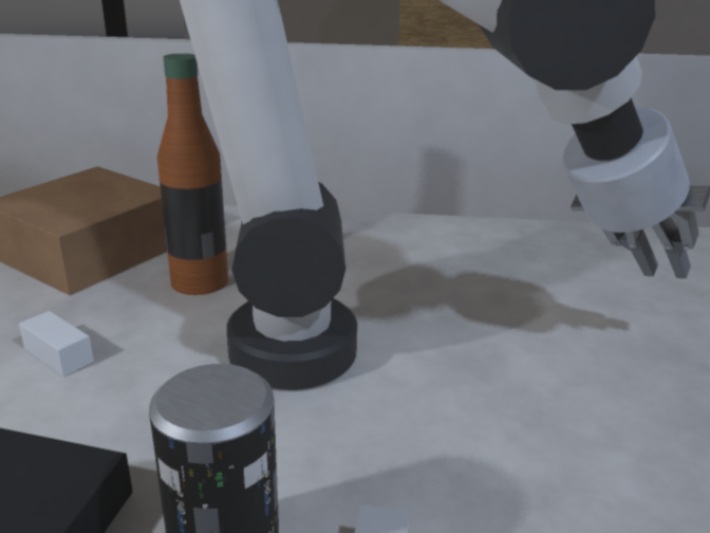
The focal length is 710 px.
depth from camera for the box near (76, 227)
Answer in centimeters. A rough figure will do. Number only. 70
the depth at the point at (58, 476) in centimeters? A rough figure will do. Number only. 44
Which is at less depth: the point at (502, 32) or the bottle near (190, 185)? point at (502, 32)
